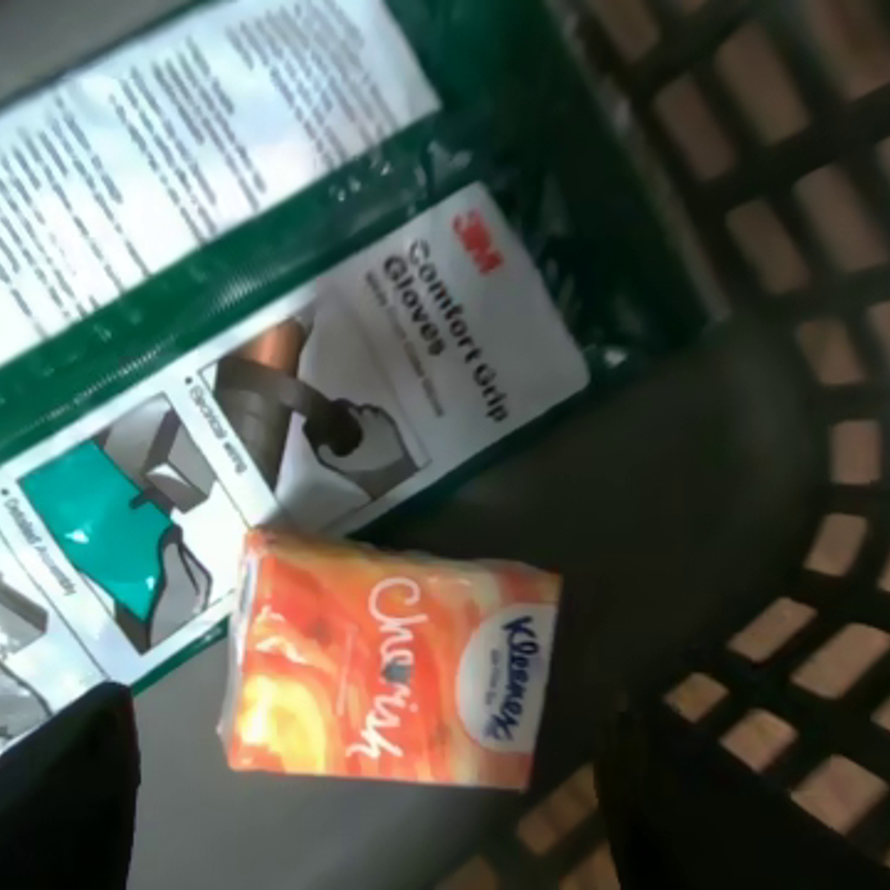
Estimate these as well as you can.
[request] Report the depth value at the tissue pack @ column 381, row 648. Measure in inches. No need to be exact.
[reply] About 7in.
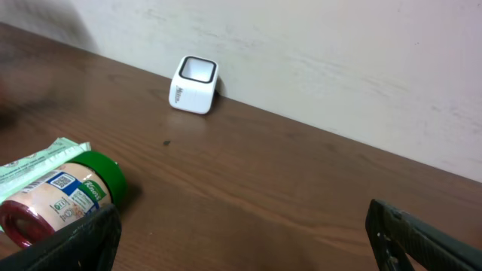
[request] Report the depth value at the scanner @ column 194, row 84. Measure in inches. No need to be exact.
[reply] About 19in.
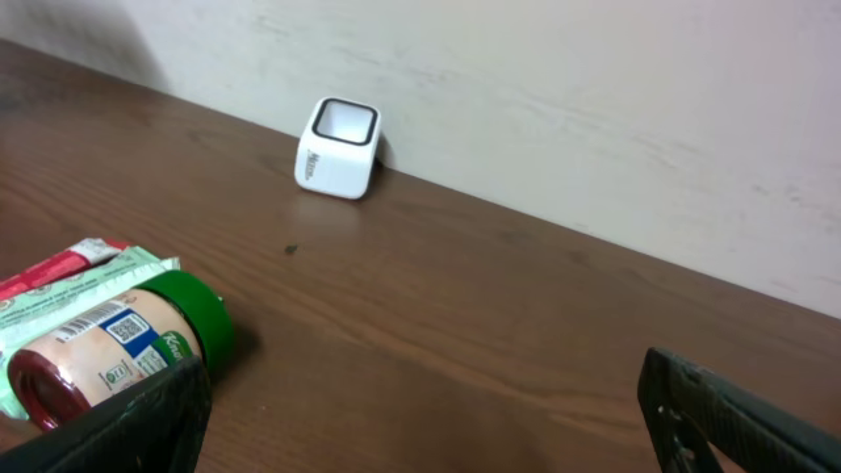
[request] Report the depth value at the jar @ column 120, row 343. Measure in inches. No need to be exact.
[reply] About 8in.
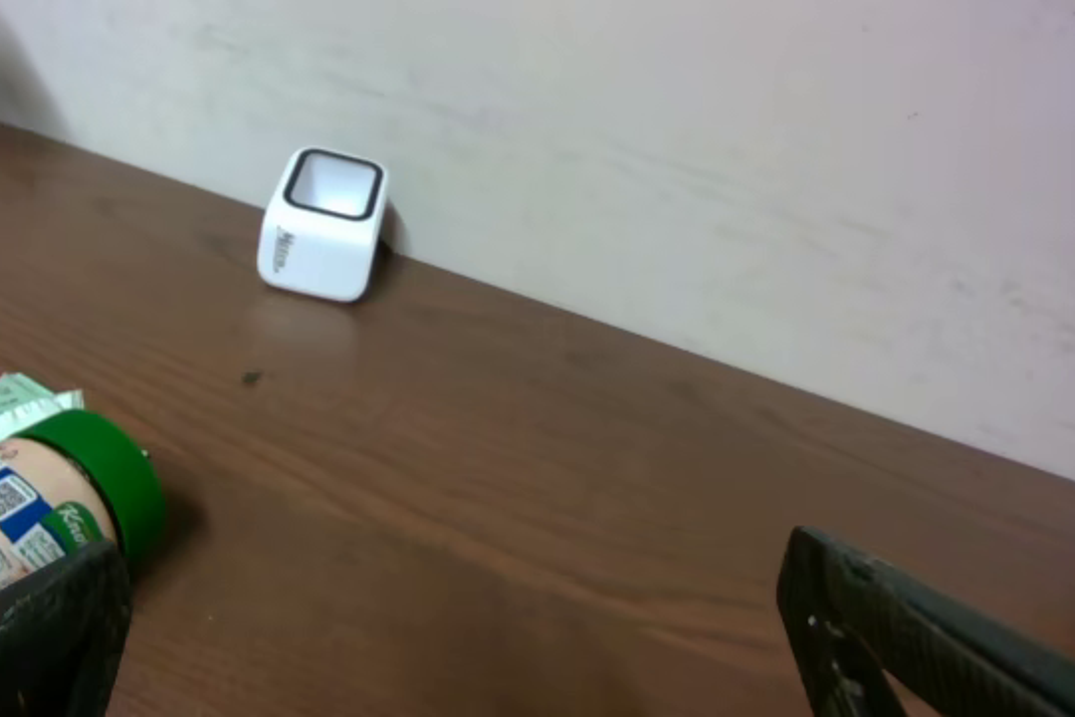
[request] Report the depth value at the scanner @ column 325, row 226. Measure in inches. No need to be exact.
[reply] About 19in.
